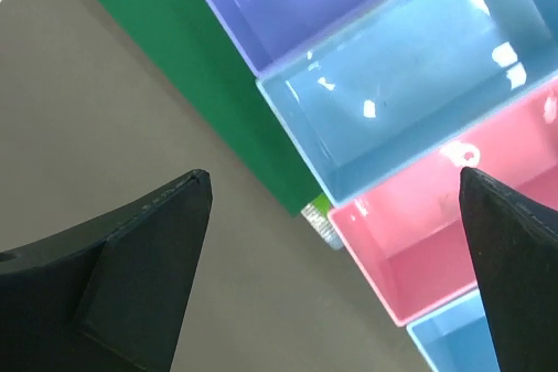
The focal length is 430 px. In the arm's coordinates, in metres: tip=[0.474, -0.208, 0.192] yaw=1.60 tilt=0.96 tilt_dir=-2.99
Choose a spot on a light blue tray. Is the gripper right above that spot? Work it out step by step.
Light blue tray: at (514, 8)
Spot straight below the gripper: (362, 172)
Offset right in the picture ≈ 0.090 m
Offset up in the picture ≈ 0.098 m
Picture right, in the arm's axes = (cos(yaw), sin(yaw)) = (cos(1.60), sin(1.60)) = (-0.029, 1.000)
Picture up, in the arm's axes = (-sin(yaw), cos(yaw)) = (-1.000, -0.029)
Move = offset right × picture right + offset up × picture up = 0.090 × (-0.029, 1.000) + 0.098 × (-1.000, -0.029) = (-0.101, 0.087) m
Goal = tip + move = (0.474, -0.208) + (-0.101, 0.087) = (0.373, -0.121) m
Length of the move = √((-0.101)² + 0.087²) = 0.133 m
Lined up (within 0.02 m)? 0.133 ≥ 0.02, so no
